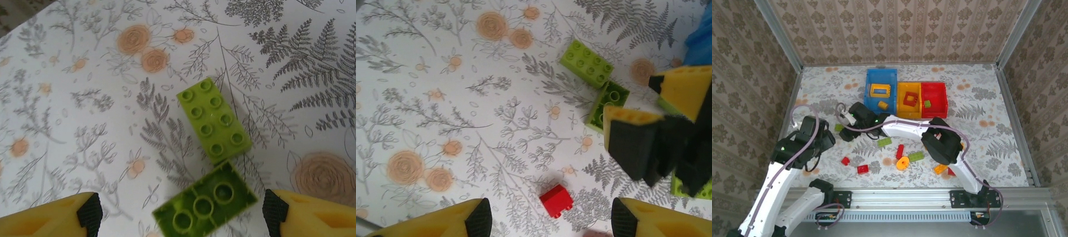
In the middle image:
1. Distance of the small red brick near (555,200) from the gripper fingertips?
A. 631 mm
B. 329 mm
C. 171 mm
C
